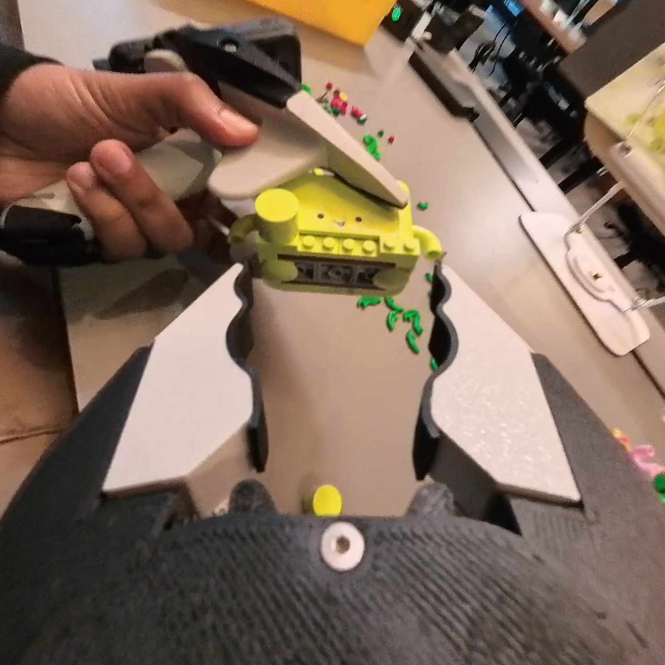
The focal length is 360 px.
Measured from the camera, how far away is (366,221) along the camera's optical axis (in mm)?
144

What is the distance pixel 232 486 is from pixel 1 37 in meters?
0.38

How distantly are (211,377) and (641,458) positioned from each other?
34.8 cm

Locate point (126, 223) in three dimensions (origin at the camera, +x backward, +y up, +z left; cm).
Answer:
(-15.6, 4.9, 8.9)

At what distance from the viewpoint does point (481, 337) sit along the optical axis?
0.09m

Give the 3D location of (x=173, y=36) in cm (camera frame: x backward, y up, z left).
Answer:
(-15.8, 14.0, 7.5)

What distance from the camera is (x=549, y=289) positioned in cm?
44.0

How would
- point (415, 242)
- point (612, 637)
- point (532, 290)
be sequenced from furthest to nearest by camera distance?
point (532, 290), point (415, 242), point (612, 637)

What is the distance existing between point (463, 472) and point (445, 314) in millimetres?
45

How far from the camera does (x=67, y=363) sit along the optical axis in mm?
194

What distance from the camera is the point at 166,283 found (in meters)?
0.21

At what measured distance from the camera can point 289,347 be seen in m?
0.23

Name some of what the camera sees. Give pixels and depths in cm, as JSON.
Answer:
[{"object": "lime pot", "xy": [332, 237], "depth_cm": 14.3}, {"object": "table", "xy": [332, 401], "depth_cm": 23.2}, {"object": "yellow stud", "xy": [323, 499], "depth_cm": 18.9}]

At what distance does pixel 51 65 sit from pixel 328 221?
13.8 centimetres

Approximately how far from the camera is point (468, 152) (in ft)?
1.69

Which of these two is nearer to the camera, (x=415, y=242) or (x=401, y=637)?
(x=401, y=637)

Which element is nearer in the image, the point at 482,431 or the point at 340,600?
the point at 340,600

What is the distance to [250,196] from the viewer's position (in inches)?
5.40
